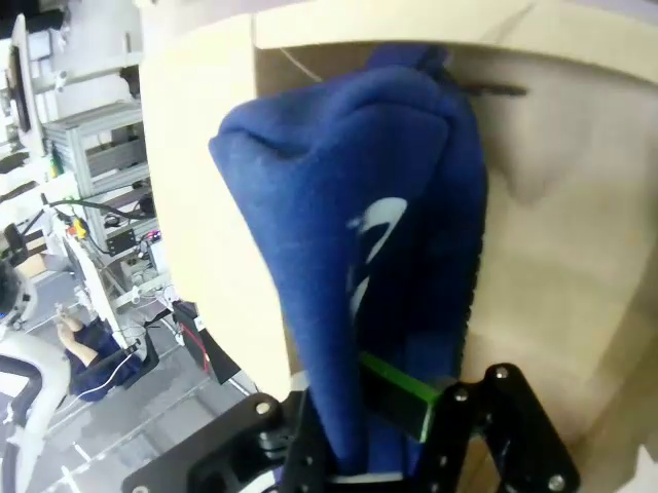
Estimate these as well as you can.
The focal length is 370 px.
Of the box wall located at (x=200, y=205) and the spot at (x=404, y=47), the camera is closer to the spot at (x=404, y=47).
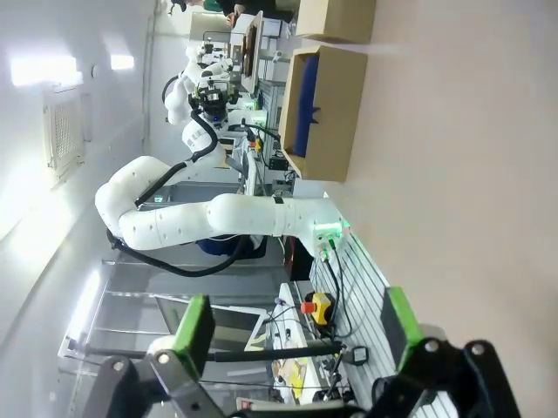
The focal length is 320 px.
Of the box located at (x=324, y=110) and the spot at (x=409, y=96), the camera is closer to the spot at (x=409, y=96).
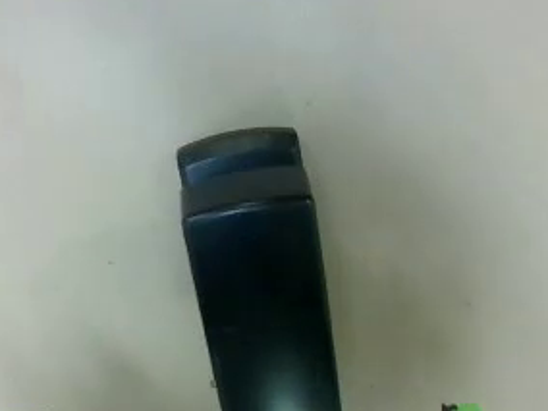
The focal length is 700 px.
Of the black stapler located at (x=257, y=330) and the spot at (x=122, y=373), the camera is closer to the black stapler located at (x=257, y=330).
